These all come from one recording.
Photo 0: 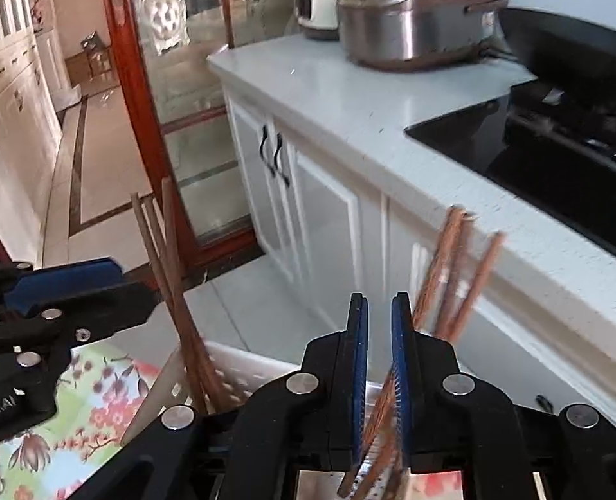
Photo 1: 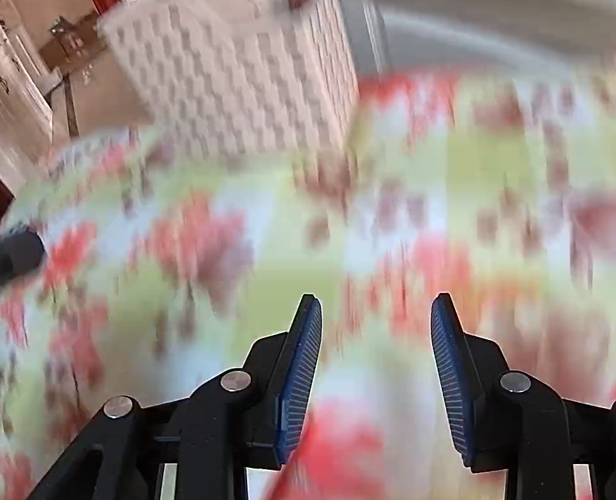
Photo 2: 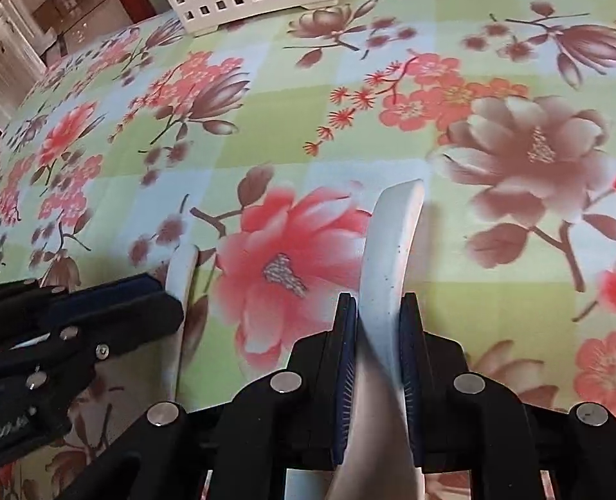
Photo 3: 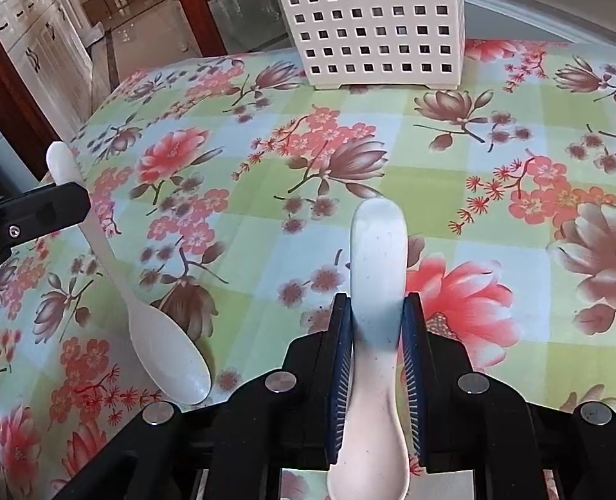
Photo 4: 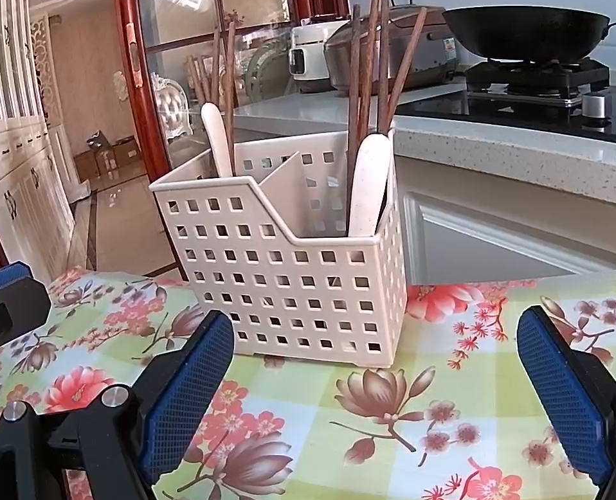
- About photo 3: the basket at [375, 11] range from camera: 26 cm.
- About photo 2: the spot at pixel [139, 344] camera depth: 14 cm.
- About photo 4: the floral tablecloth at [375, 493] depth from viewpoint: 18 cm.
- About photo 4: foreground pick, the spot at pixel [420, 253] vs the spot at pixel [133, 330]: The spot at pixel [133, 330].
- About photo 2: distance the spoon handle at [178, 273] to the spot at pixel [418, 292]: 11 cm.
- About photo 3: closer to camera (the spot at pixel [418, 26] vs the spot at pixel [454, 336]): The spot at pixel [454, 336].
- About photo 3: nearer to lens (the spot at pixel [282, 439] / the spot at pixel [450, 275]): The spot at pixel [282, 439].
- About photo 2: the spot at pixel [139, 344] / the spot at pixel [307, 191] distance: 10 cm.
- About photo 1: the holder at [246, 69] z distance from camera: 22 cm.
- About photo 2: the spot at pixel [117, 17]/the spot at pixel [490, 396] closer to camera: The spot at pixel [490, 396].
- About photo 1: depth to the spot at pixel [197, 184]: 31 cm.
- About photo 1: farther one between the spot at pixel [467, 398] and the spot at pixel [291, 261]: The spot at pixel [291, 261].
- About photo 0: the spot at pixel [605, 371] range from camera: 29 cm.
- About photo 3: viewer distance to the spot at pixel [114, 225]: 33 cm.
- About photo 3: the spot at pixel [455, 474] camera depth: 15 cm.
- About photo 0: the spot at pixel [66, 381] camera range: 38 cm.
